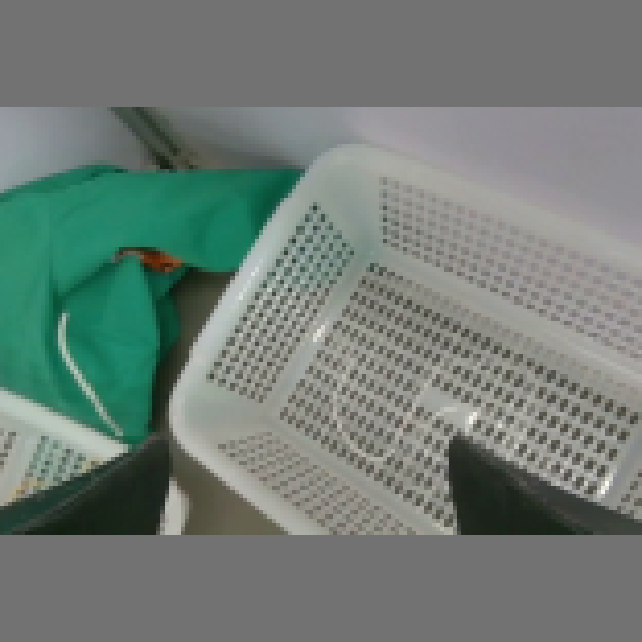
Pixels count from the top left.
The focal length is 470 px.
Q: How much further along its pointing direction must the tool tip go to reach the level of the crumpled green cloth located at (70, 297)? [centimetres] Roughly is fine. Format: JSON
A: {"estimate_cm": 23}
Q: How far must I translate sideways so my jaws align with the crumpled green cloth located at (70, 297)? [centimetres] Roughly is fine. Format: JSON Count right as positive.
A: {"right_cm": -21}
